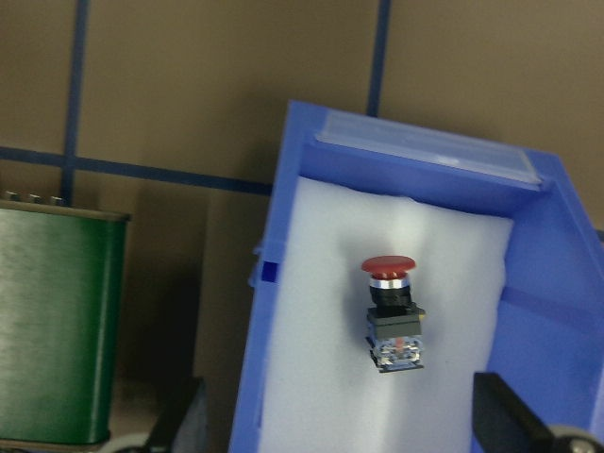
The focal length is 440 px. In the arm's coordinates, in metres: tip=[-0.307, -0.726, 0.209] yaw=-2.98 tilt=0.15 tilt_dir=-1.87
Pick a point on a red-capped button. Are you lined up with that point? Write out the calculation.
Red-capped button: pixel (384, 268)
Spot straight below the gripper: (304, 308)
Gap right in the picture ≈ 0.054 m
Gap up in the picture ≈ 0.032 m
Picture right, in the arm's axes = (cos(yaw), sin(yaw)) = (cos(-2.98), sin(-2.98)) = (-0.987, -0.161)
Picture up, in the arm's axes = (-sin(yaw), cos(yaw)) = (0.161, -0.987)
Move = gap right · picture right + gap up · picture up = 0.054 · (-0.987, -0.161) + 0.032 · (0.161, -0.987) = (-0.048, -0.040) m
Goal = tip + move = (-0.307, -0.726) + (-0.048, -0.040) = (-0.355, -0.766) m
Distance to move = √((-0.048)² + (-0.040)²) = 0.062 m
Lined up (within 0.02 m)? 0.062 ≥ 0.02, so no
